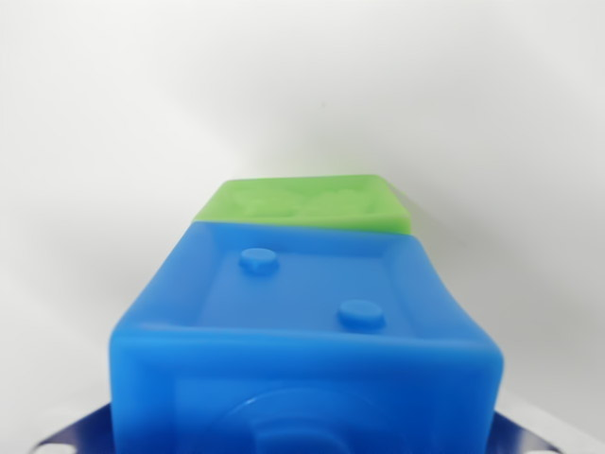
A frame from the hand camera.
Input: What's the distance to the spot at (x=176, y=132) from the camera position (meters)? Tell me briefly.
Output: The distance between the lens and the spot at (x=176, y=132) is 0.16 m.
Input: How far is the spot at (x=133, y=207) away from the spot at (x=466, y=36) (meters)? Tell me briefly.
Output: distance from the spot at (x=133, y=207) to the spot at (x=466, y=36) is roughly 0.12 m
Input: If you measured straight from the spot at (x=176, y=132) to the spot at (x=302, y=116) with a ruler, what would you get (meters)? Tell me briefly.
Output: Taking depth into account, the spot at (x=176, y=132) and the spot at (x=302, y=116) are 0.04 m apart.
Input: Tell me if the spot at (x=466, y=36) is nearer to the camera than 0.4 m. Answer yes or no.
Output: yes
